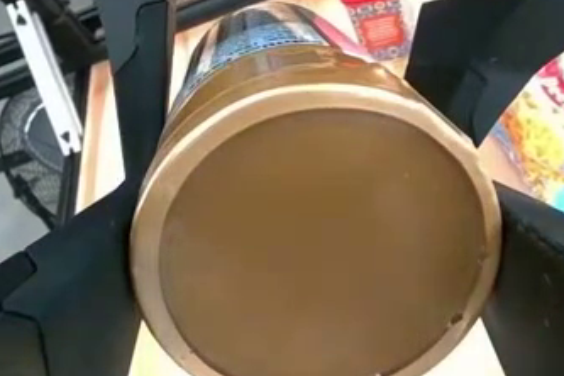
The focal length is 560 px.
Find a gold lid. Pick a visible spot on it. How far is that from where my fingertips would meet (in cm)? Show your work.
Where the fingertips would meet: at (317, 206), depth ≈ 10.9 cm
Gold lid: at (319, 224), depth ≈ 8.5 cm
Forward = object depth - fingertip depth = 8.5 - 10.9 = -2.4 cm
Right of the fingertips ≈ -0.2 cm
Down from the fingertips ≈ -0.1 cm
Total distance = √(forward² + right² + down²) = √((-2.4)² + (-0.2)² + (-0.1)²) = 2.4 cm
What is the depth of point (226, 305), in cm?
8.7
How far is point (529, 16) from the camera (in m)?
0.115
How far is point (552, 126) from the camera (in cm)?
32.5
